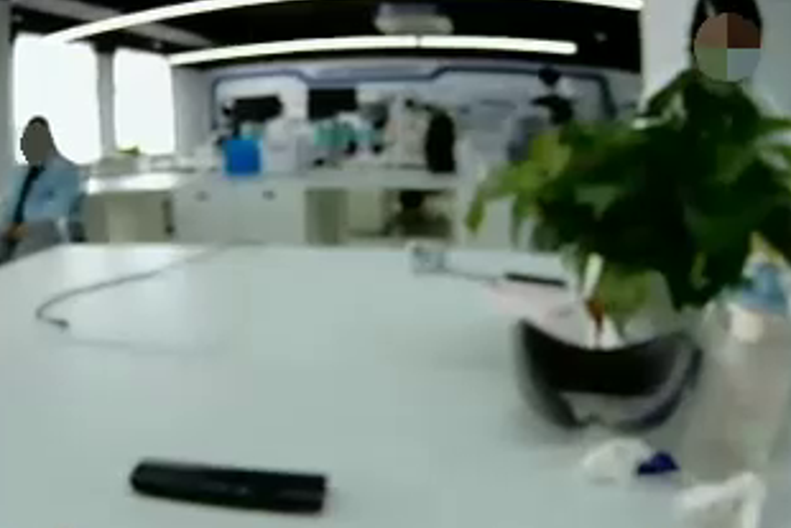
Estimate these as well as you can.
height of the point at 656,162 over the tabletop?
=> roughly 233 millimeters
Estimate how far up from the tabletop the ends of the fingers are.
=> roughly 158 millimeters
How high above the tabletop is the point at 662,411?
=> roughly 30 millimeters
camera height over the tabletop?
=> roughly 247 millimeters
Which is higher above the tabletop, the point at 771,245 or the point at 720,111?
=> the point at 720,111
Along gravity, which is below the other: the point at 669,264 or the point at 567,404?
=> the point at 567,404
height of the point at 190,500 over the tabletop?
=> roughly 0 millimeters
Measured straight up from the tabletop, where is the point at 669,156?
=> roughly 240 millimeters
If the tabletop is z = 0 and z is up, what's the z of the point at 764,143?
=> roughly 262 millimeters
